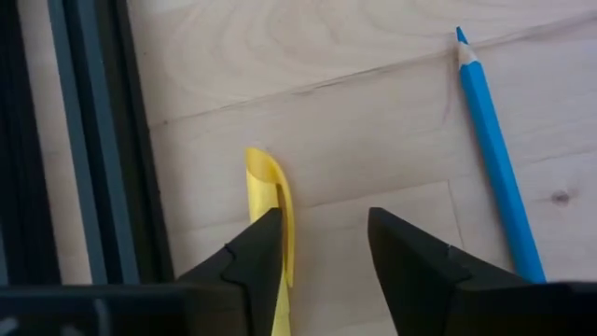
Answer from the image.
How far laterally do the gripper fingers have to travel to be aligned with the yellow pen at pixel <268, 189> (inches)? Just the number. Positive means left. +0.9
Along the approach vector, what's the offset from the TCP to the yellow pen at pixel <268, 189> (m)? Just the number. 0.008
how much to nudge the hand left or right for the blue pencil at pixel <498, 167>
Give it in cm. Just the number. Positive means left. -5.6
